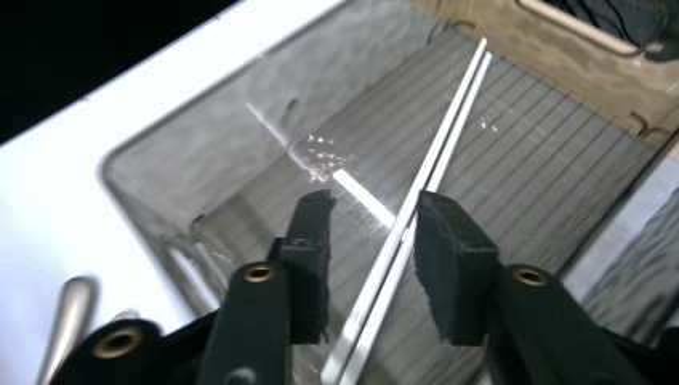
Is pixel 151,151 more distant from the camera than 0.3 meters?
nope
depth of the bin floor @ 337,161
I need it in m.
About 0.223 meters from the camera.
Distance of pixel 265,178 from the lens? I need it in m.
The depth is 0.223 meters.
